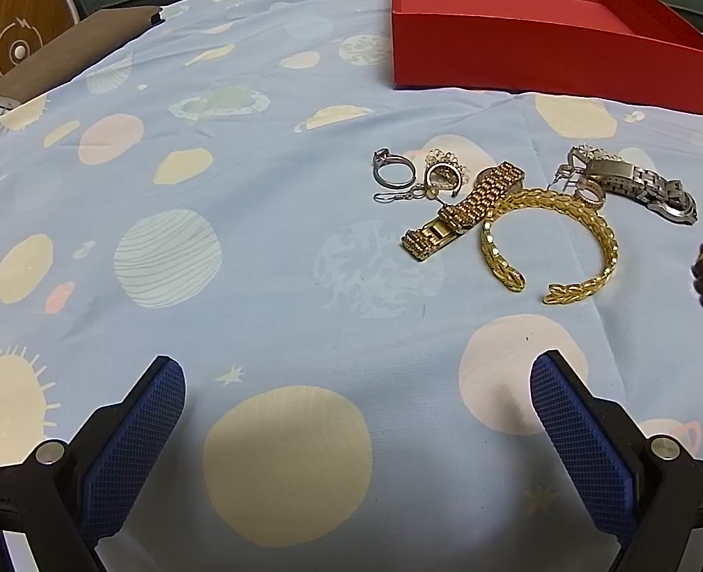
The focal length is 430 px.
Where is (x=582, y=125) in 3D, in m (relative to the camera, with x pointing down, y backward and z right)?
(-0.090, -0.212, 0.135)

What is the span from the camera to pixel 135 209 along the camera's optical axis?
201 millimetres

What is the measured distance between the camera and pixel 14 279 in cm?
18.1

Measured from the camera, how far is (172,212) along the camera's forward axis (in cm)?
19.0

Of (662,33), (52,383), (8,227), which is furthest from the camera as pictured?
(662,33)

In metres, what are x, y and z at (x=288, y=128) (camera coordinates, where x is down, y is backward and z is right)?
(-0.088, -0.230, -0.036)

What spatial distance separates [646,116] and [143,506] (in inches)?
12.98

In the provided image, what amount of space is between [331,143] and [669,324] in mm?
183

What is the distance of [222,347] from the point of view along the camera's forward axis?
5.99 inches

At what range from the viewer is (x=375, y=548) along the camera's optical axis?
0.109 m

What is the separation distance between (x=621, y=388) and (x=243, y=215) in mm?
171

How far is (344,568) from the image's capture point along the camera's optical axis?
4.15 inches

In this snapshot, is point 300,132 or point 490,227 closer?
point 490,227

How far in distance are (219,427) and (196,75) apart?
26.6 centimetres

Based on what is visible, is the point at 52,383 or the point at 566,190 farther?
the point at 566,190

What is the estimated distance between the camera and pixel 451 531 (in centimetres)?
10.9

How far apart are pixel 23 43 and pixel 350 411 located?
1.182 metres

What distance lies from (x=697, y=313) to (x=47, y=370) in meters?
0.272

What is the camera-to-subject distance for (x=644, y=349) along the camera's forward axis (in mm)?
134

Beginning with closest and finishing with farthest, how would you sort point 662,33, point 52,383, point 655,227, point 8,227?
point 52,383
point 655,227
point 8,227
point 662,33

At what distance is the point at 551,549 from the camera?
10.1 cm

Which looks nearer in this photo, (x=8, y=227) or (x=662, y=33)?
(x=8, y=227)

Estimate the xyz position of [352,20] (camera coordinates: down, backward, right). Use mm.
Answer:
(-226, -321, 0)
